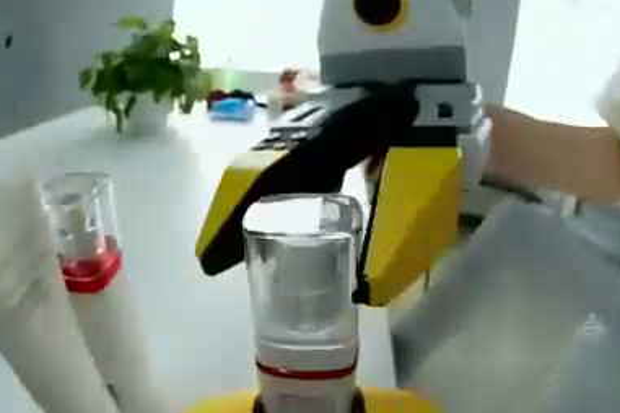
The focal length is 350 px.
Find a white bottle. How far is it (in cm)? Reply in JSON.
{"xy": [301, 238], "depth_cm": 7.3}
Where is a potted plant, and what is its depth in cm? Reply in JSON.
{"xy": [139, 80], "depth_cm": 76.5}
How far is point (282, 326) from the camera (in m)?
0.080
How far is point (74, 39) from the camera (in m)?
1.953
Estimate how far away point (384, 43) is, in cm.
14.6
